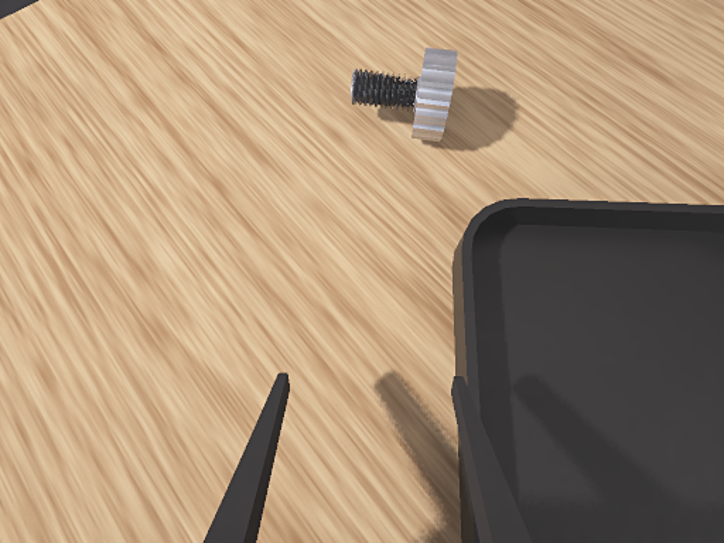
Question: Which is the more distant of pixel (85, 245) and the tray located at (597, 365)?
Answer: It would be pixel (85, 245).

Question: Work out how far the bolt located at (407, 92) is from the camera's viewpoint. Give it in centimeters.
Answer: Looks like 21.3 cm.

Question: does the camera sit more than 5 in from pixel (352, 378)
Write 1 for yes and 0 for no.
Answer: 1

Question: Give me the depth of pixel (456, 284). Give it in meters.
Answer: Maybe 0.197 m.

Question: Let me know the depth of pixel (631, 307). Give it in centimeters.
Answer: Close to 19.6 cm.

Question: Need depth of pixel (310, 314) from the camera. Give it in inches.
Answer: I'd estimate 7.9 in.

